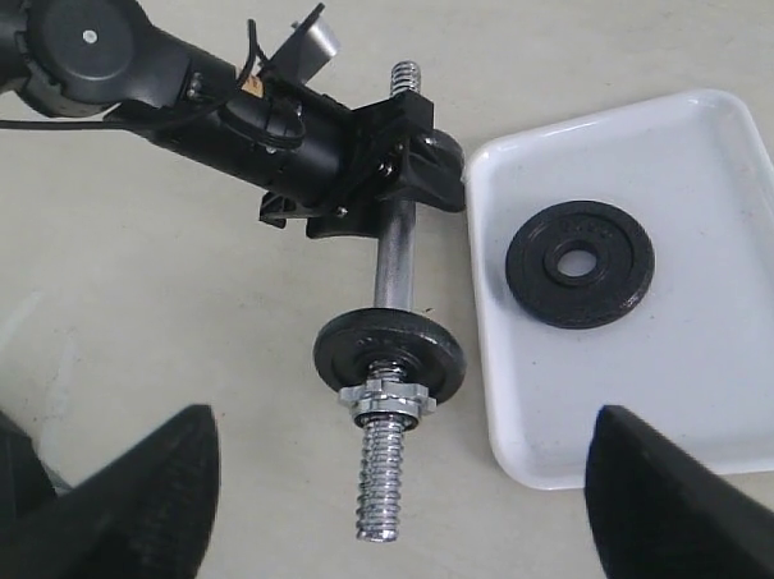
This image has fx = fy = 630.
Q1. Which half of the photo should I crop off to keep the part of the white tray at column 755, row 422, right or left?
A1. left

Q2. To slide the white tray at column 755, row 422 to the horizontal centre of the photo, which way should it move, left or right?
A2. left

